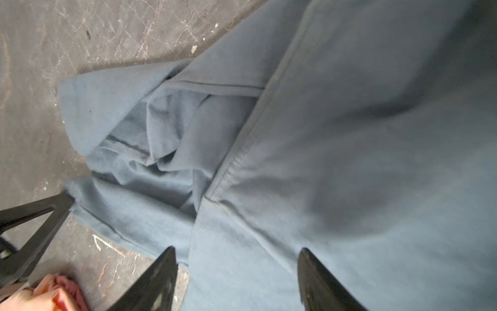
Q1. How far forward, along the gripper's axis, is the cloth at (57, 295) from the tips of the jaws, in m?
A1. 0.094 metres.

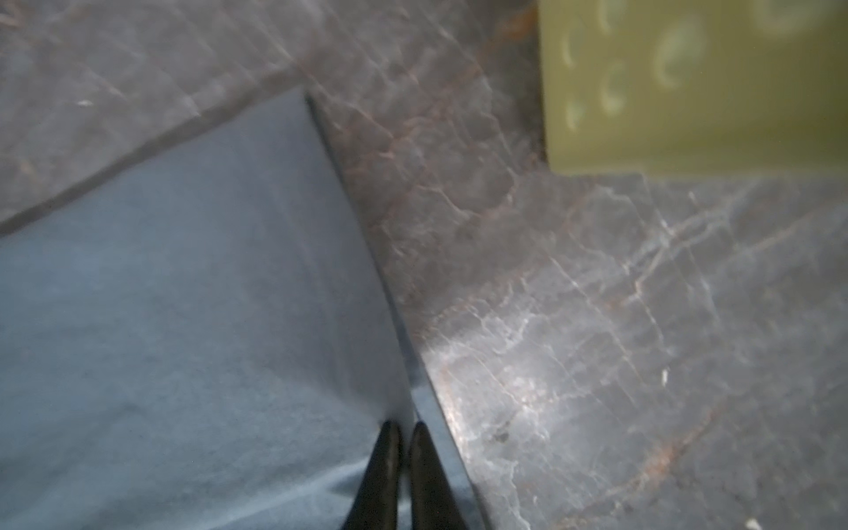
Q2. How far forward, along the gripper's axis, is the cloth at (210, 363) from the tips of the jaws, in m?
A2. 0.022 metres.

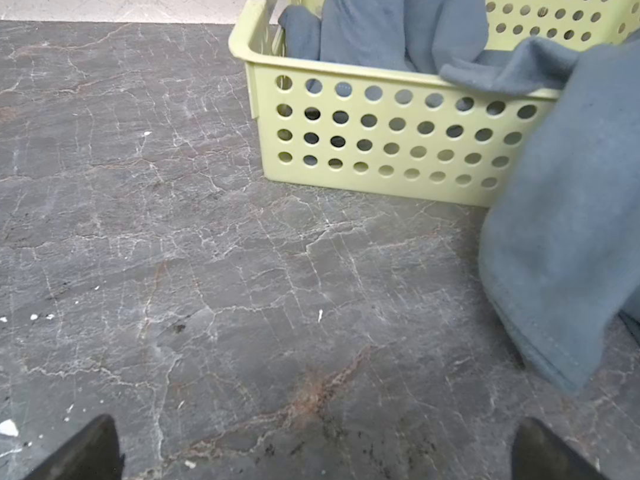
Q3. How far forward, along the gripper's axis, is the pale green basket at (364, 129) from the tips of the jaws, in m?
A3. 0.145 metres.

